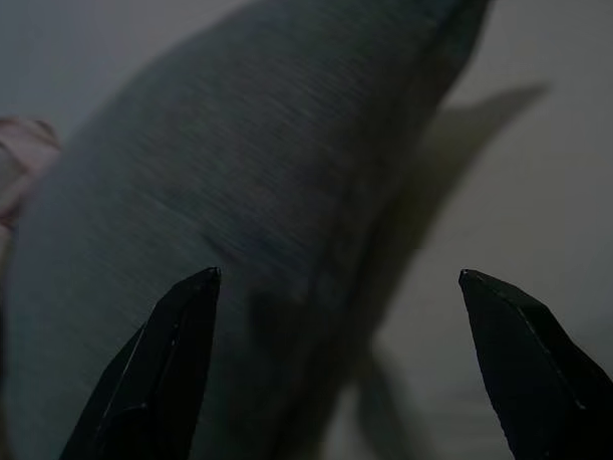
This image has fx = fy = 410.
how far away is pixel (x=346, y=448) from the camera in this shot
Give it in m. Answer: 0.184 m
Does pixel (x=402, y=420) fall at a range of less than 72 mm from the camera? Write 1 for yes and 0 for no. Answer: 0
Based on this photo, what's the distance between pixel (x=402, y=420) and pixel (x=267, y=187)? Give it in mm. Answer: 119 mm
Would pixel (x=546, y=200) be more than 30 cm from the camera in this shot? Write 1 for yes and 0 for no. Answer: 0
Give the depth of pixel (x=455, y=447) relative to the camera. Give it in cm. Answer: 17.1 cm
